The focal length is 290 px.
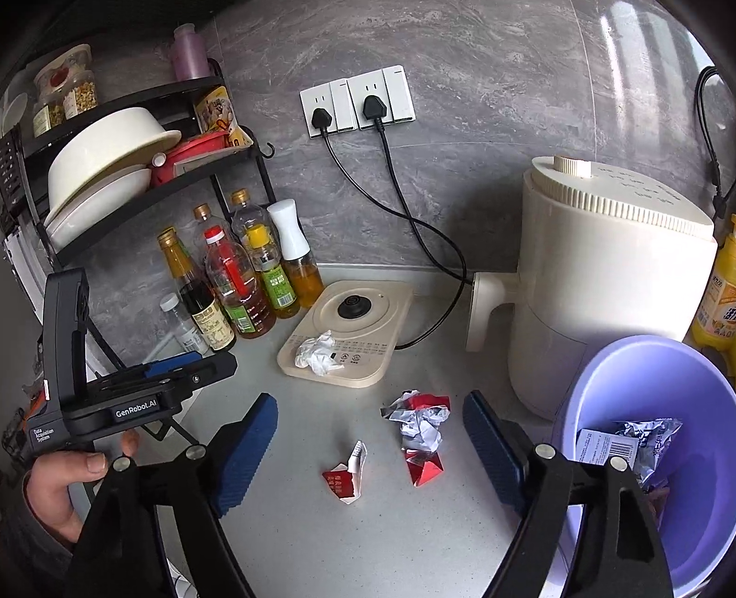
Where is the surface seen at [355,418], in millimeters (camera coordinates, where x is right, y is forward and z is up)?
(-16, 333, -147)

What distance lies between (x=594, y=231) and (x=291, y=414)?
1.267ft

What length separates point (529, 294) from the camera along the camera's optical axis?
240 millimetres

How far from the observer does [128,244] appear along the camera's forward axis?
0.382 m

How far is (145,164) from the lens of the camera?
27.1 centimetres

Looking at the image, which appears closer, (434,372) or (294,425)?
(294,425)

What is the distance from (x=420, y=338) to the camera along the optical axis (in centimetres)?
40.3

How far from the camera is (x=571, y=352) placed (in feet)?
0.651

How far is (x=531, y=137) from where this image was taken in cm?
29.4

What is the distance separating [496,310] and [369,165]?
1.010 feet

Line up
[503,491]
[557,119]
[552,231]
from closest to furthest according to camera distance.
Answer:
[503,491]
[552,231]
[557,119]

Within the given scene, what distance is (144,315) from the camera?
0.429m

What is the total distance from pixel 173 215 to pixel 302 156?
28.8cm

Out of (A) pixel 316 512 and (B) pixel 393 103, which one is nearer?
(A) pixel 316 512

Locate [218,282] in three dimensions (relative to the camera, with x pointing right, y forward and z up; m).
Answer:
(-0.256, 0.446, 0.032)

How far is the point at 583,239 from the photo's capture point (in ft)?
0.505

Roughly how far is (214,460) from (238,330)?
48.1 cm

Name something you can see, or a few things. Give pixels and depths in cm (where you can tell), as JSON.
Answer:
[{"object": "silver foil bag", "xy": [649, 436]}, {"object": "small torn red packet", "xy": [345, 478], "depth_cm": 25.9}, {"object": "black dish rack", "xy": [168, 193], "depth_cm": 30.3}, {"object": "crumpled red-and-silver wrapper", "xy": [418, 420], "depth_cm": 26.9}, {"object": "blue printed box", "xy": [602, 448]}, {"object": "purple bucket", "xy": [695, 371]}]
